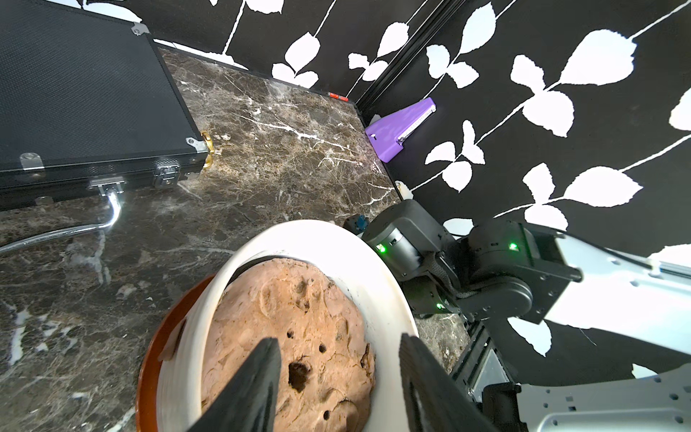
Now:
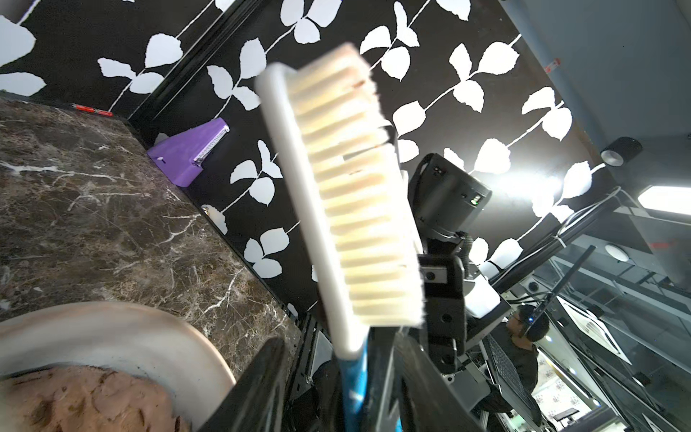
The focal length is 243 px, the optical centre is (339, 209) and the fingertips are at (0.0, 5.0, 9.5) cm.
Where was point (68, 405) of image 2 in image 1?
[312, 292]
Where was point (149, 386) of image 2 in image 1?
[353, 307]
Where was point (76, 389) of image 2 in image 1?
[317, 284]
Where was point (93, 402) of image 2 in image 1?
[324, 298]
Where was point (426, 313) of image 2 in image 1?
out of view
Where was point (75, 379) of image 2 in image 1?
[317, 277]
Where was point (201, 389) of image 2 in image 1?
[388, 333]
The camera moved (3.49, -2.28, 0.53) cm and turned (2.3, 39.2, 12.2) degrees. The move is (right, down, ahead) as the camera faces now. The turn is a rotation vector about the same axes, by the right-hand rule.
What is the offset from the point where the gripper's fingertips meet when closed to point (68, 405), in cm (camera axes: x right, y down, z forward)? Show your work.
Match in image 1: (312, 292)
Lens distortion: small
Corrected for the turn = (312, 292) rotated by (-2.3, -39.2, -12.2) degrees = (123, 365)
Parallax in x = 123 - 68 = 55 px
Pixels from centre = 123 - 339 = -216 px
Depth = (focal length * move right - pixels from centre * move ahead) / parallax = (243 * 3.49 - (-216) * 0.53) / 55 = (848.07 - (-114.48)) / 55 = 962.55 / 55 = 17.5 cm
Right of the camera: about -19.6 cm
Down from the camera: about 13.4 cm
From the fingertips = (right, down, depth) - fingertips = (-19.6, 13.4, 17.5) - (0.0, 5.0, 9.5) = (-19.6, 8.4, 8.0) cm
Between the fingers? no
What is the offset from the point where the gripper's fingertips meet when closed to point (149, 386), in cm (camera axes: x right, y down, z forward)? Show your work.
Match in image 1: (353, 307)
Lens distortion: small
Corrected for the turn = (353, 307) rotated by (-2.3, -39.2, -12.2) degrees = (193, 353)
Parallax in x = 193 - 149 = 44 px
Pixels from centre = 193 - 339 = -146 px
Depth = (focal length * move right - pixels from centre * move ahead) / parallax = (243 * 3.49 - (-146) * 0.53) / 44 = (848.07 - (-77.38)) / 44 = 925.45 / 44 = 21.0 cm
Right of the camera: about -16.4 cm
Down from the camera: about 14.4 cm
From the fingertips = (right, down, depth) - fingertips = (-16.4, 14.4, 21.0) - (0.0, 5.0, 9.5) = (-16.4, 9.4, 11.5) cm
Between the fingers? no
